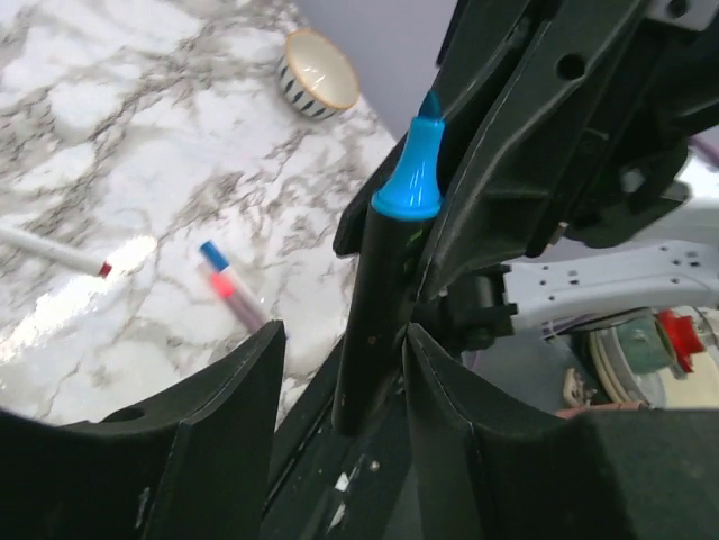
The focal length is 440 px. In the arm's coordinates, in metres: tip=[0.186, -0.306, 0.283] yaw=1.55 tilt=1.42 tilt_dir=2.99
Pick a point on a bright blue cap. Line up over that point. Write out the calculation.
Bright blue cap: at (410, 197)
Spot straight below the gripper: (343, 330)
Error right in the picture ≈ -0.022 m (as if seen from straight overhead; perspective puts the point's pixel right of the landing spot)
Error up in the picture ≈ 0.013 m
Picture right, in the arm's axes = (cos(yaw), sin(yaw)) = (cos(1.55), sin(1.55)) = (0.021, 1.000)
Picture up, in the arm's axes = (-sin(yaw), cos(yaw)) = (-1.000, 0.021)
Move = error right × picture right + error up × picture up = -0.022 × (0.021, 1.000) + 0.013 × (-1.000, 0.021) = (-0.013, -0.022) m
Goal = tip + move = (0.186, -0.306) + (-0.013, -0.022) = (0.173, -0.328) m
Length of the move = √((-0.013)² + (-0.022)²) = 0.026 m
Lined up before the move (within 0.02 m)? 0.026 ≥ 0.02, so no
